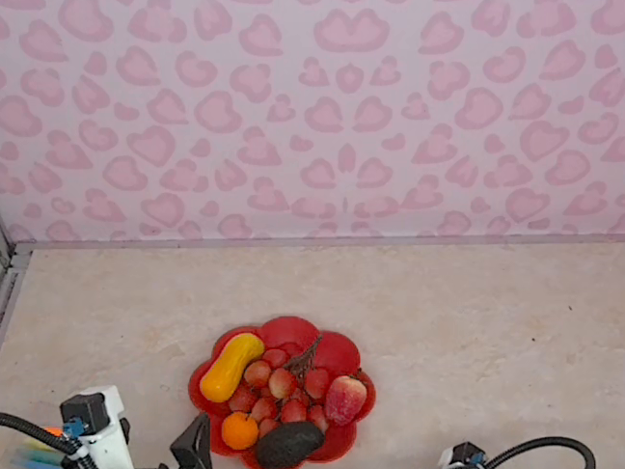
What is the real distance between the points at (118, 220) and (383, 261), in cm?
45.7
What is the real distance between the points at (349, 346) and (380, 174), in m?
0.301
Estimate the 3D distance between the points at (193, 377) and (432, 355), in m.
0.359
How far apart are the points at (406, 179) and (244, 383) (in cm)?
43.4
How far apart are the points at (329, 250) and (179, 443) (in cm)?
62.5
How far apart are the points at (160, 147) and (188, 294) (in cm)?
23.6
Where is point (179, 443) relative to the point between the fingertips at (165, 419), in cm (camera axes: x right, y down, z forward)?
3.0, 0.9, -8.6
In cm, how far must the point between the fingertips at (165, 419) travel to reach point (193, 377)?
25.5
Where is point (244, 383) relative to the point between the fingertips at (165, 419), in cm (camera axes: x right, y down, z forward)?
5.8, -0.9, 26.0
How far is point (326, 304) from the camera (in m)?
1.154
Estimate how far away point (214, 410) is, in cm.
98.9
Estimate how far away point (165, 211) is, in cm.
122.1
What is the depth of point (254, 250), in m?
1.239
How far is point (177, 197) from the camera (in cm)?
120.1
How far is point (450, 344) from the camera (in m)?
1.100
